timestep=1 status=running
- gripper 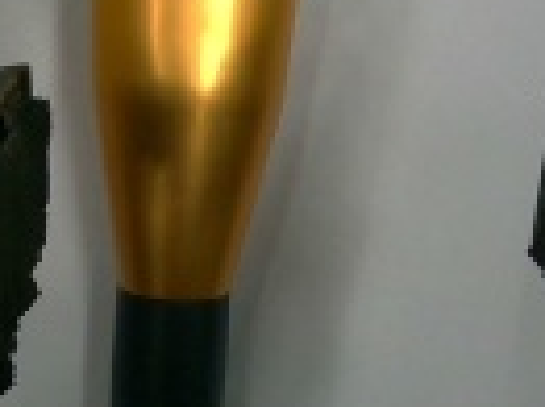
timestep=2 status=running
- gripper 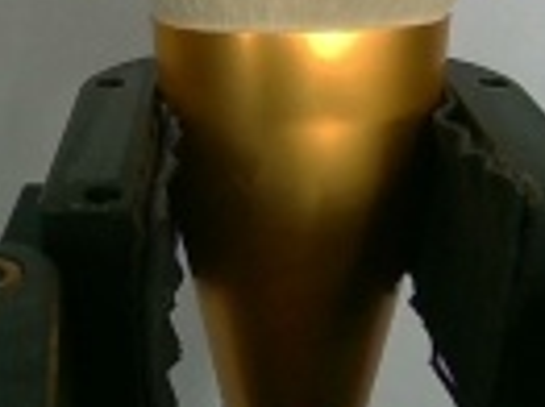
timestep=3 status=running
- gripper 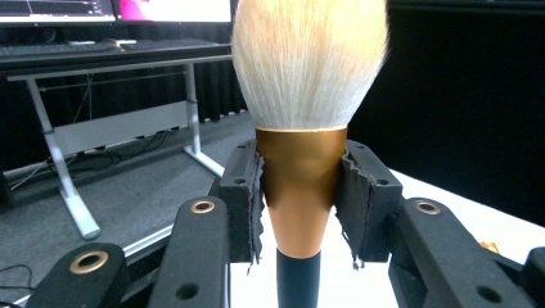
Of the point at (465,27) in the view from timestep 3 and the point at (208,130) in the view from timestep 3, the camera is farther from the point at (208,130) in the view from timestep 3.
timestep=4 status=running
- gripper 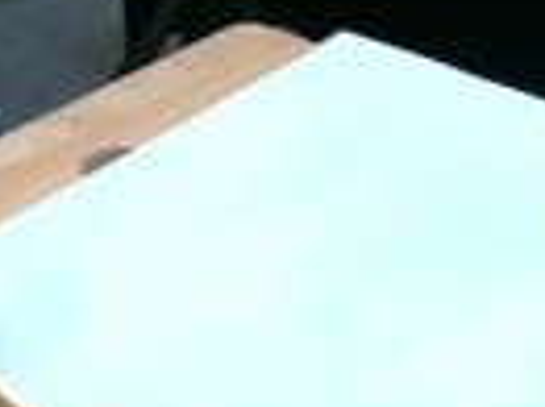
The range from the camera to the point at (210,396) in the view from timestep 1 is 13.3 centimetres.
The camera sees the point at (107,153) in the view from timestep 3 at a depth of 186.3 centimetres.
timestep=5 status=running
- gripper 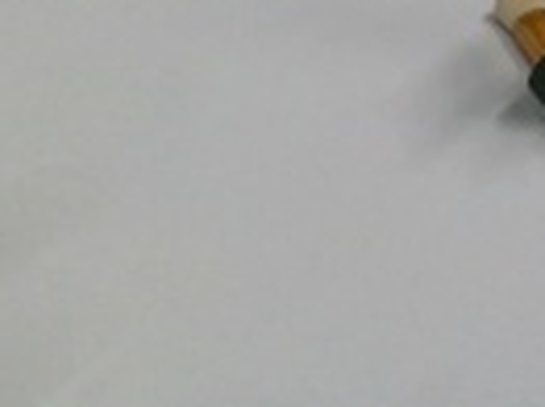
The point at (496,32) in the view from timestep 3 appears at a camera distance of 78.7 centimetres.
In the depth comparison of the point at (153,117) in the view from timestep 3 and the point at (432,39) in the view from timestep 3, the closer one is the point at (432,39) in the view from timestep 3.
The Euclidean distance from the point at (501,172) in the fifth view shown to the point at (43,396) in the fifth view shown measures 22.0 centimetres.
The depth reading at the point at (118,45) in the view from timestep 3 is 115.9 centimetres.
